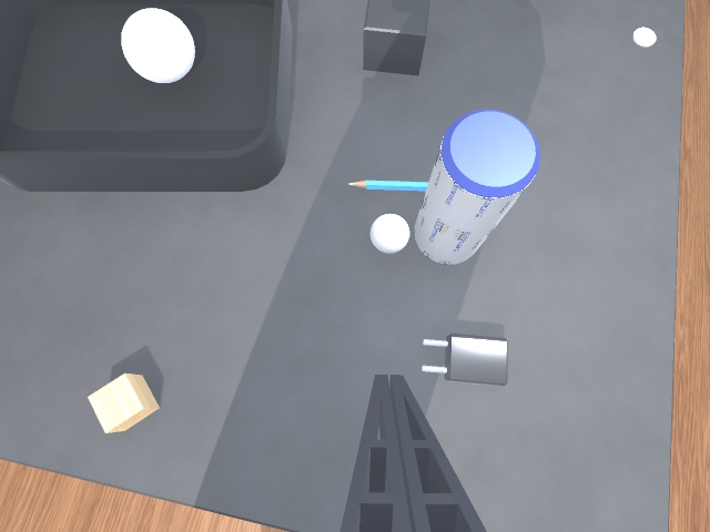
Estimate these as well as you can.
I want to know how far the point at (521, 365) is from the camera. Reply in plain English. It's about 34.6 centimetres away.
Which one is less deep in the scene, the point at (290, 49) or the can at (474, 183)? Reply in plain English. It's the can at (474, 183).
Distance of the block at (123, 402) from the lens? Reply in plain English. 31.3 centimetres.
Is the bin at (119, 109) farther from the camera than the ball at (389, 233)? Yes
